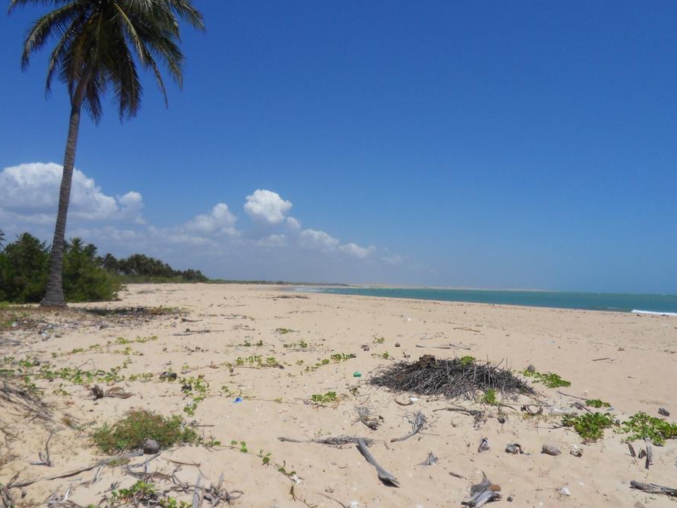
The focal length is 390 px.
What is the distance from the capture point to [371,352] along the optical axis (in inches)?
322

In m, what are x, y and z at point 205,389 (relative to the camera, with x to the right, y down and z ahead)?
(-1.85, 1.89, 5.50)

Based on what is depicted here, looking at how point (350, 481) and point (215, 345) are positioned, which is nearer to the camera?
point (350, 481)

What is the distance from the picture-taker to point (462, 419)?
191 inches

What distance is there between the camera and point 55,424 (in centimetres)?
402

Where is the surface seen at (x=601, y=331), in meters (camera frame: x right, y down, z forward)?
(9.43, 2.79, 14.10)

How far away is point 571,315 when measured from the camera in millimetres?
20438

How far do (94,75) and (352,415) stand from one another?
51.7 ft

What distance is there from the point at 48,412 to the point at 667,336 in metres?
16.7

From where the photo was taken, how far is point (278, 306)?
1871 centimetres

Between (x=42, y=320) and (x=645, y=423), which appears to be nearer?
(x=645, y=423)

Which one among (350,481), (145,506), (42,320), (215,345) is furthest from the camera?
(42,320)

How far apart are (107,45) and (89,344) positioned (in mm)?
10726

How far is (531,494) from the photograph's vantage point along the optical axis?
11.4ft

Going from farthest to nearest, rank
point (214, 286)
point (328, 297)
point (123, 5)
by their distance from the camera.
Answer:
point (214, 286)
point (328, 297)
point (123, 5)

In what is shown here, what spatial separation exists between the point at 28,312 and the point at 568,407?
13107mm

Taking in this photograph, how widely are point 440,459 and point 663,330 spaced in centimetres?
1567

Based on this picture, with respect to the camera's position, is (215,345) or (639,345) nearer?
(215,345)

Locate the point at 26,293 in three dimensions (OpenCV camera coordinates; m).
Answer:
(-12.72, 1.64, 16.11)

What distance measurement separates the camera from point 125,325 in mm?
10771

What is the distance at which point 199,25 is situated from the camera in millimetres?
13692

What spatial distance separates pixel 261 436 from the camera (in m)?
4.27

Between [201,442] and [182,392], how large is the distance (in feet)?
5.19
